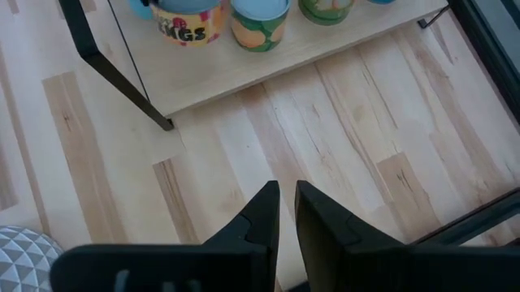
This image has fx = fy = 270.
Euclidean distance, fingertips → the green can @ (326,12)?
273 mm.
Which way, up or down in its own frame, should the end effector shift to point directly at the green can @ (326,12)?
Up.
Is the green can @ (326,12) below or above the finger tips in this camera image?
Above.
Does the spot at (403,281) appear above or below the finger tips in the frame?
Below.
